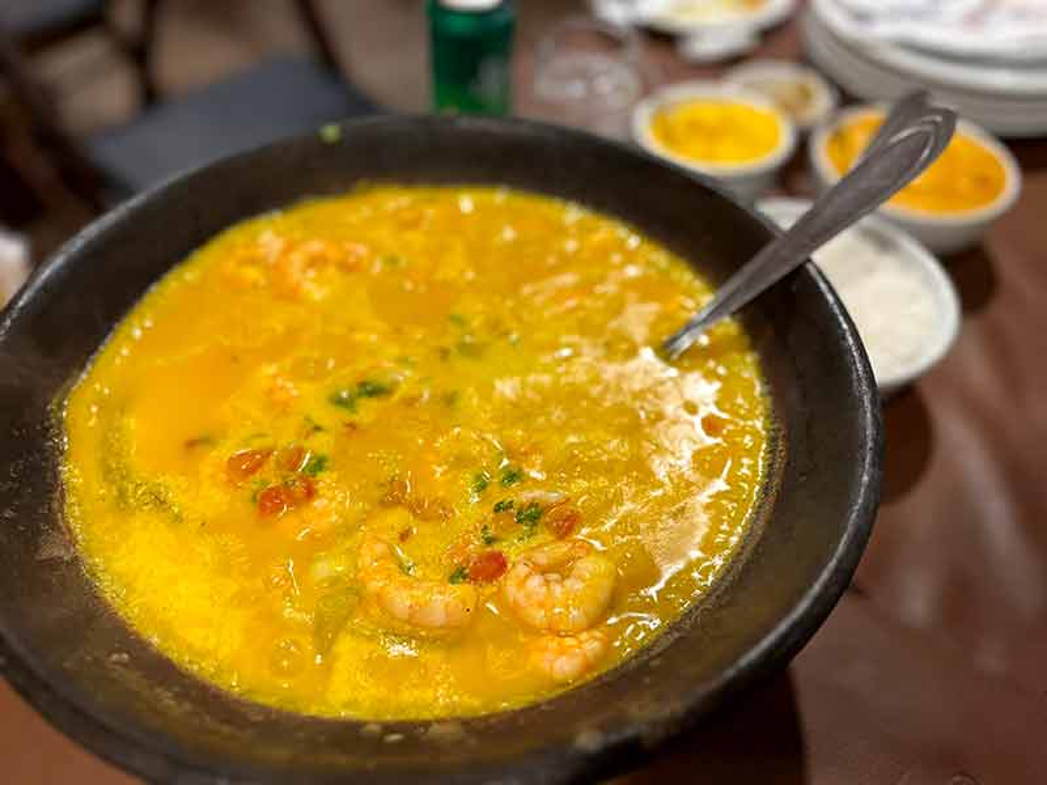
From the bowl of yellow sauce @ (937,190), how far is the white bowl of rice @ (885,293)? Roughly 10.1 centimetres.
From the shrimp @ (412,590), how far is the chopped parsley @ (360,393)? Roughly 10.9 centimetres.
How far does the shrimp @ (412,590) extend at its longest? Roughly 4.6 centimetres.
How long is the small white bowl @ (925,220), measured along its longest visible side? Roughly 10.5 centimetres.
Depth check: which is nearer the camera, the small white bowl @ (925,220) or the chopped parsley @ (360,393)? The chopped parsley.
